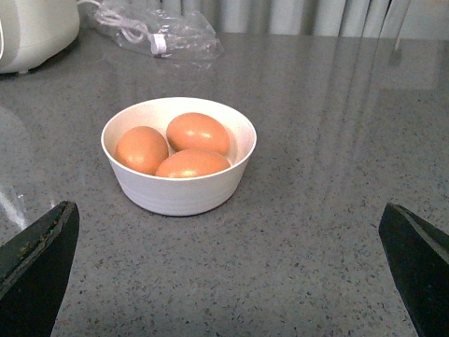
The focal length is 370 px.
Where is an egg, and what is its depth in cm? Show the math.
Position in the image: (193, 162)
Endpoints: (159, 166), (225, 159)
Size in pixels = sqrt((225 - 159)^2 + (166 - 159)^2) = 66 px
True size ≈ 4.9 cm
Distance = focal length * true size / size in pixels = 370 * 4.9 / 66 = 27.5 cm
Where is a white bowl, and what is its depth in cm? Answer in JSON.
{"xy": [168, 196], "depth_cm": 25.1}
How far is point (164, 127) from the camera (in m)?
0.334
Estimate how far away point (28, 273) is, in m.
0.075
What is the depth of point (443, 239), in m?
0.083
